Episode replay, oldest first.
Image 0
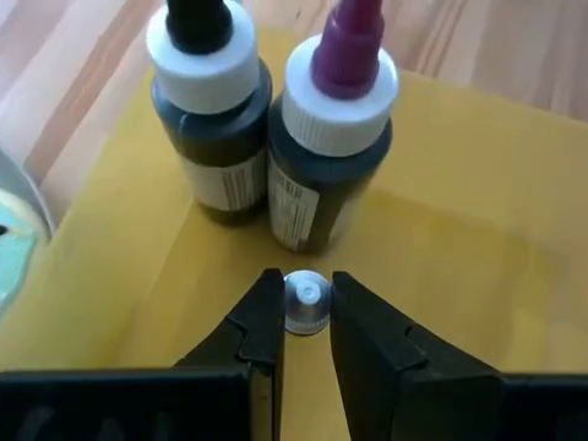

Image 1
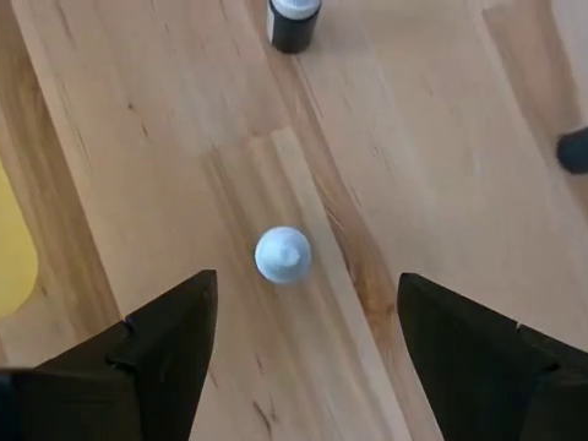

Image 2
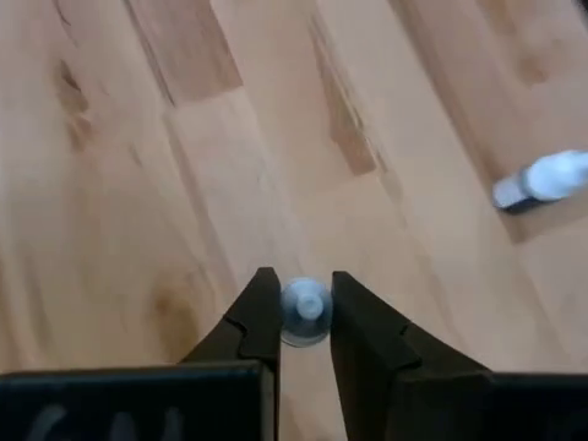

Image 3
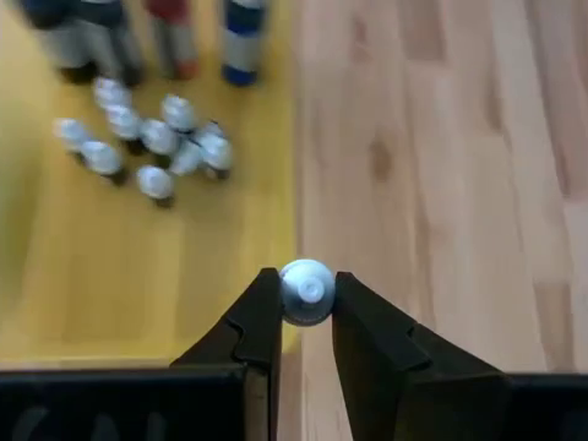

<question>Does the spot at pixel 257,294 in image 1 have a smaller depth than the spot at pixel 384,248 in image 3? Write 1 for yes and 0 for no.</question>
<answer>1</answer>
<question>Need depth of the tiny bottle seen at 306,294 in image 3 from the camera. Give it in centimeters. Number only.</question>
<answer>9.7</answer>
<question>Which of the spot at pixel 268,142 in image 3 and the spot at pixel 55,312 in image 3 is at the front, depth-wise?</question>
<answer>spot at pixel 55,312 in image 3</answer>
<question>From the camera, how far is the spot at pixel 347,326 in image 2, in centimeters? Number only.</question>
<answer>8.4</answer>
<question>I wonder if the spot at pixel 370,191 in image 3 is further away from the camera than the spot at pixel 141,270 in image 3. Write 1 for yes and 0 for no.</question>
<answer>1</answer>
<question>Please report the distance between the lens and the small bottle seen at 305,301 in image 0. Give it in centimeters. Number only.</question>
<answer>9.9</answer>
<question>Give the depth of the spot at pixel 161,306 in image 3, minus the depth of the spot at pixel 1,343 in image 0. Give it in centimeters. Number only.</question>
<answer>13.2</answer>
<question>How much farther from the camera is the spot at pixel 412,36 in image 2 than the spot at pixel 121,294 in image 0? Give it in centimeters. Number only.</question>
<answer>4.1</answer>
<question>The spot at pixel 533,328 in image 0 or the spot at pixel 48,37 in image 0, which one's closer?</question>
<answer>spot at pixel 533,328 in image 0</answer>
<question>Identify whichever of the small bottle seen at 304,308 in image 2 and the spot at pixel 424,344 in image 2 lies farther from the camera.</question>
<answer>small bottle seen at 304,308 in image 2</answer>
